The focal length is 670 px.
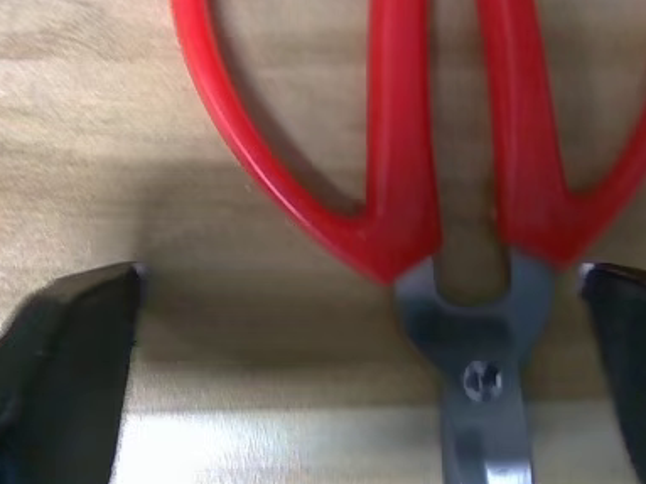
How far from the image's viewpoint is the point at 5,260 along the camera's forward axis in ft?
0.342

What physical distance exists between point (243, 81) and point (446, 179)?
0.117 feet

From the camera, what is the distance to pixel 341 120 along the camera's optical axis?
0.106 meters

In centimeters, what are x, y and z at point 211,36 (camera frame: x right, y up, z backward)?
(-1.7, 3.1, -10.1)

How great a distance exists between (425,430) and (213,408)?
3.5 centimetres

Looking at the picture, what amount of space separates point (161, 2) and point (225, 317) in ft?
0.169

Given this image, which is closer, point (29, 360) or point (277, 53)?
point (29, 360)

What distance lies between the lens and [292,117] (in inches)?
4.16

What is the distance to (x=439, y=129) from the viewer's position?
107 mm

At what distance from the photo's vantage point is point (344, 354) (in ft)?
0.355

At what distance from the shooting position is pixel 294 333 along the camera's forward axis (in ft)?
0.353

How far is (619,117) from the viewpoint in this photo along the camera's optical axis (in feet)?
0.358

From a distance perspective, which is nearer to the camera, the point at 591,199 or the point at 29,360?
the point at 29,360

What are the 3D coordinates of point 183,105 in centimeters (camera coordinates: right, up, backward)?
(-2.2, 2.2, -10.6)

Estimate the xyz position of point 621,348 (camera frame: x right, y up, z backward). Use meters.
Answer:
(0.040, -0.014, -0.090)

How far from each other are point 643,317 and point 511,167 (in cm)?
2.9

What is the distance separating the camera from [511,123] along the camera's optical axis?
0.334ft

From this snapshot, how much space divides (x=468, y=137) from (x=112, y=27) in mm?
60

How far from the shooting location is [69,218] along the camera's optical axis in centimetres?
10.5

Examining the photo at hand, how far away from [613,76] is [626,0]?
0.51 inches
